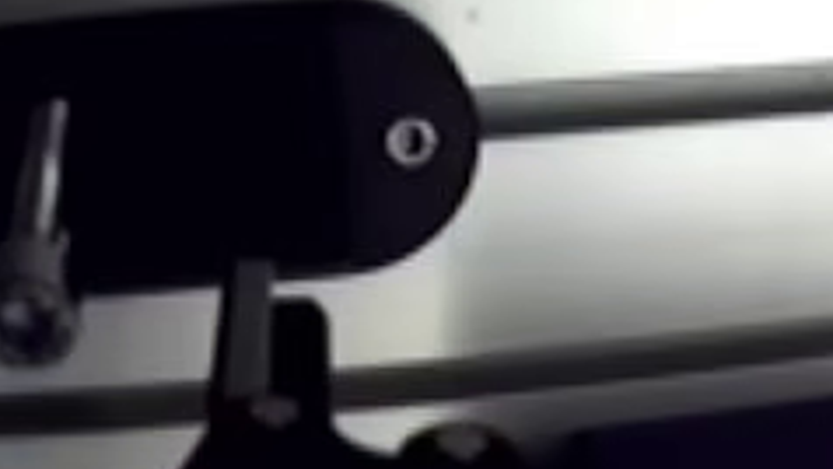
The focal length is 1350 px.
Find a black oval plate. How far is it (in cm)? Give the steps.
Location: (236, 99)
Edge pixels: (146, 15), (168, 287)
Apparent size = √((168 − 146)² + (287 − 15)²) = 273 px
Real size ≈ 4.5 cm
Depth = focal length × real size ÷ apparent size = 1350 × 4.5 ÷ 273 = 22.3 cm
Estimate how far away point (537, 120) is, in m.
0.23
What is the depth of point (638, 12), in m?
0.22
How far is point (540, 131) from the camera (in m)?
0.23
